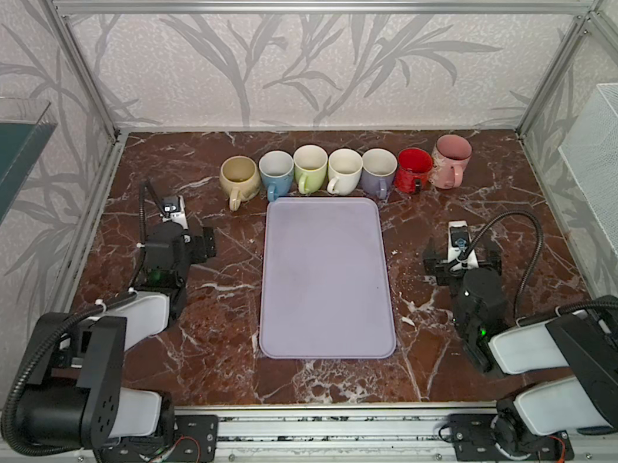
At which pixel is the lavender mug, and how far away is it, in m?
(379, 164), 1.079 m
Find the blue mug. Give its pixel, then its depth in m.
(276, 167), 1.064 m
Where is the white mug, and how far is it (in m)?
(344, 165), 1.076 m
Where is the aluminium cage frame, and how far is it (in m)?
(64, 5), 0.959 m
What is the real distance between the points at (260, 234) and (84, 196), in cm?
50.0
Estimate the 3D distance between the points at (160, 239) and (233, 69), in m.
0.564
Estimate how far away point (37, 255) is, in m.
0.937
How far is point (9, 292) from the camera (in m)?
0.854
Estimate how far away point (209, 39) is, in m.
1.059
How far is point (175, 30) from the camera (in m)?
1.039
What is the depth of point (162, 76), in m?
1.143
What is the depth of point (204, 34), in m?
1.045
